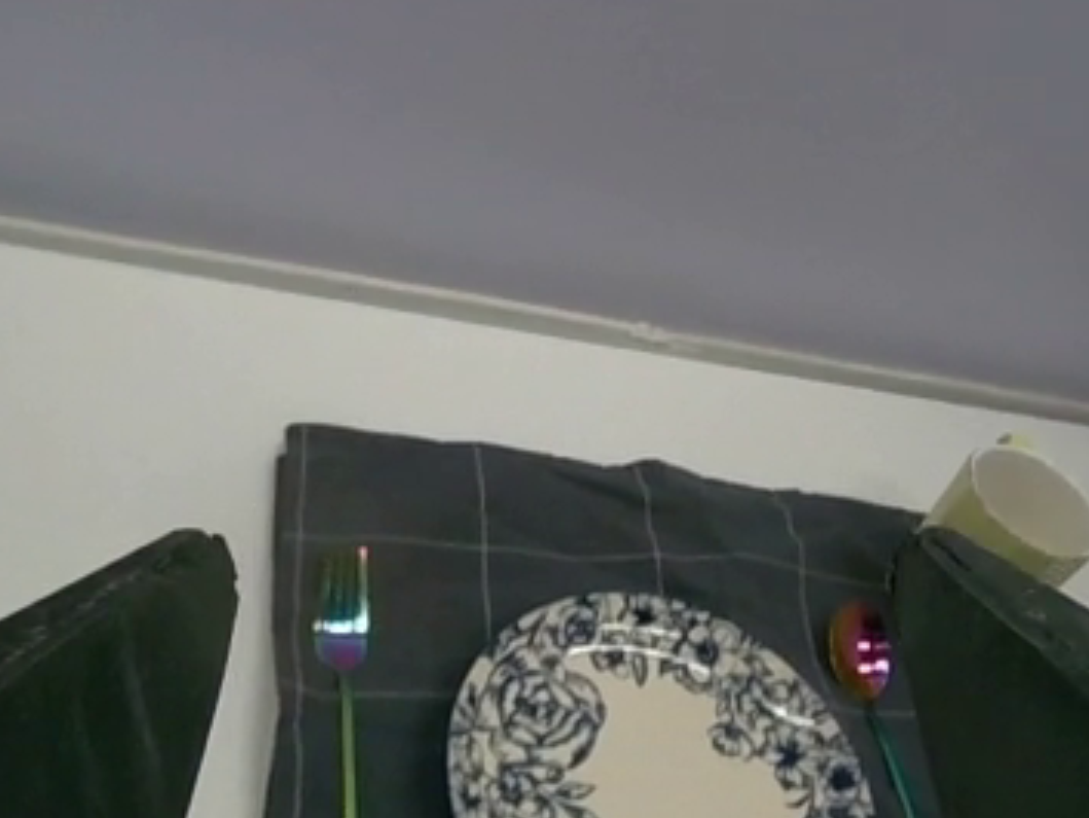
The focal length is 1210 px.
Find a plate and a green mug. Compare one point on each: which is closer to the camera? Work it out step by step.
Plate: at (658, 791), depth: about 56.5 cm
Green mug: at (1010, 498), depth: about 68.2 cm
Depths: 56.5 < 68.2
Closer to the camera: plate
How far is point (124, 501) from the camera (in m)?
0.579
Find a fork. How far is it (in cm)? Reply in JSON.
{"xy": [343, 569], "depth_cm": 58.5}
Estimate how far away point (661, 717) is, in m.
0.595
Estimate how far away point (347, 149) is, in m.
0.708
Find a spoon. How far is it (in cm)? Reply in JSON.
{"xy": [859, 643], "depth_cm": 66.9}
